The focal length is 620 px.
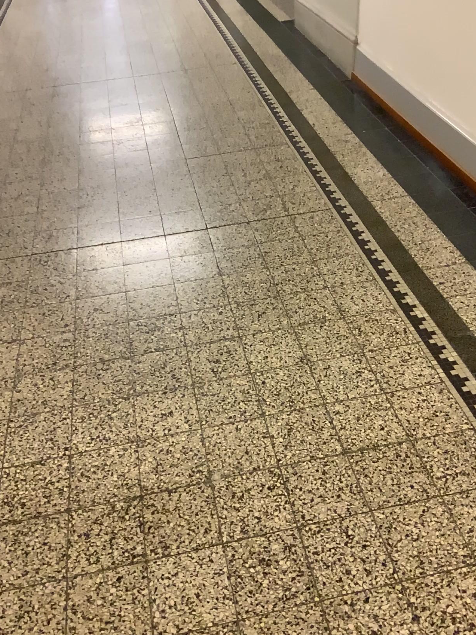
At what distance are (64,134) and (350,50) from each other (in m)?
2.11

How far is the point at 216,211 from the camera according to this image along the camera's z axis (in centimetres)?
305

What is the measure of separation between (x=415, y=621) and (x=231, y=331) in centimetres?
117

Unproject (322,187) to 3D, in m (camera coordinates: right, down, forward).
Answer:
(0.43, -0.67, 3.18)

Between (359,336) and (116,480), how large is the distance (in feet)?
3.23

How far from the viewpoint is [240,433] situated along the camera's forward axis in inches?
76.8

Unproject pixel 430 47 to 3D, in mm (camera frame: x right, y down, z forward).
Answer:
(1003, -1410, 3196)

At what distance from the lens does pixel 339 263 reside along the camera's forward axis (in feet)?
8.64

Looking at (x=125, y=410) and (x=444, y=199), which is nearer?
(x=125, y=410)

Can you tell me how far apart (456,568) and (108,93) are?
4.00 m

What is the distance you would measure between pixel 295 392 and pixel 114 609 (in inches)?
33.6

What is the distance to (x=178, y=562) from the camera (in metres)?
1.62

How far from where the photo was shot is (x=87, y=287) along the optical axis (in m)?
2.62

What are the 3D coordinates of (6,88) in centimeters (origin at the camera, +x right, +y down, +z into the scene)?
(-179, -176, 477)

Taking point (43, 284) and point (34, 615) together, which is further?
point (43, 284)

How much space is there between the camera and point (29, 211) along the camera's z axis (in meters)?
3.18

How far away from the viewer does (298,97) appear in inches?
166

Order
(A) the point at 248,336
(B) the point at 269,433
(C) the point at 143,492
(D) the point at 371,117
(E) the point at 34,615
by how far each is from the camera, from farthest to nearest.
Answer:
1. (D) the point at 371,117
2. (A) the point at 248,336
3. (B) the point at 269,433
4. (C) the point at 143,492
5. (E) the point at 34,615

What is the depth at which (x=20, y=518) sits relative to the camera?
176 centimetres

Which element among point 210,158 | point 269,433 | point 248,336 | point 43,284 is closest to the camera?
point 269,433

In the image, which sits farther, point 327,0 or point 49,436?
point 327,0

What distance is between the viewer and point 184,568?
1.61m

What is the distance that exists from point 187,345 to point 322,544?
3.00ft
